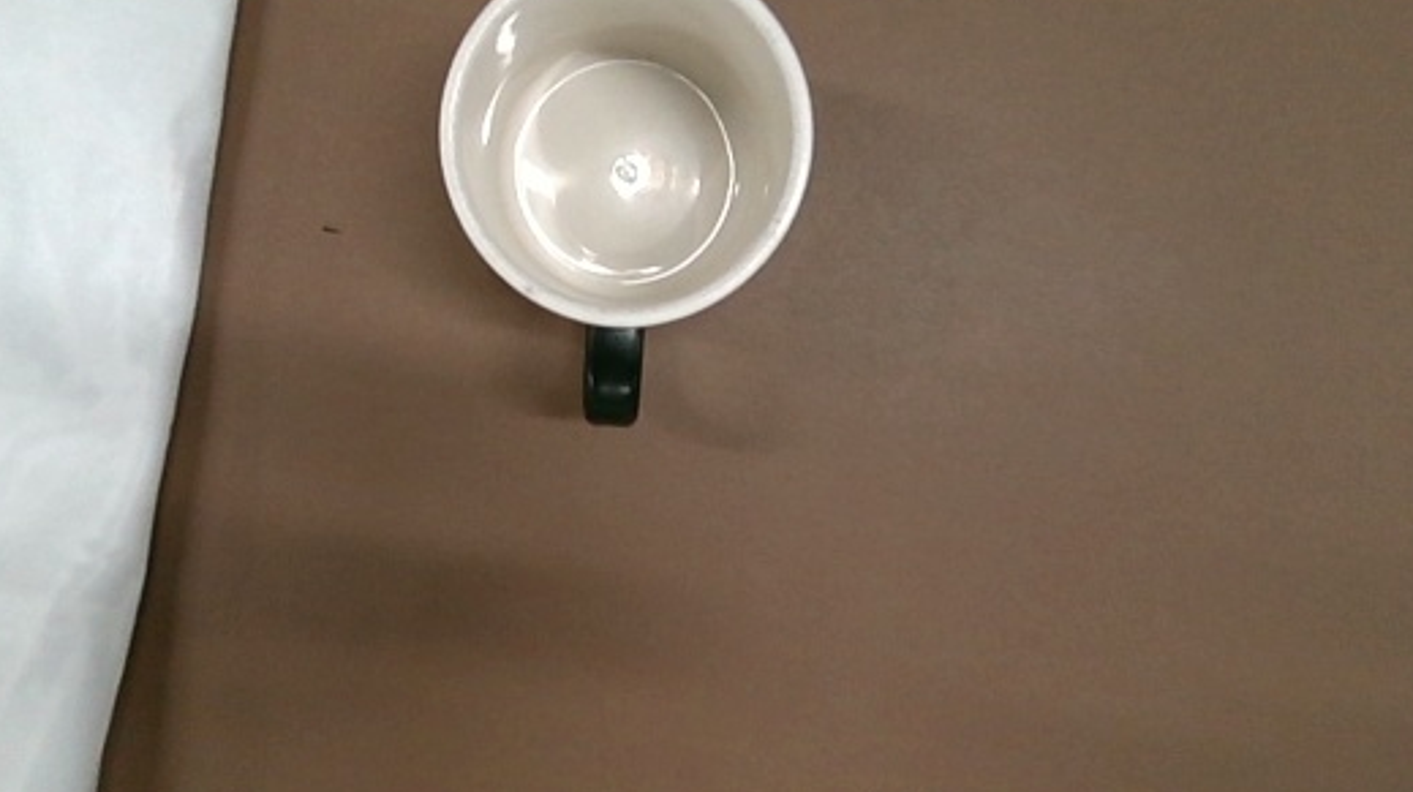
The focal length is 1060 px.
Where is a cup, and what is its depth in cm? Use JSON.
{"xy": [624, 110], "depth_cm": 33.8}
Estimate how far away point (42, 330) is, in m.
0.357
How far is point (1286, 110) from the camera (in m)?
0.337
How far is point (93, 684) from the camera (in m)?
0.366
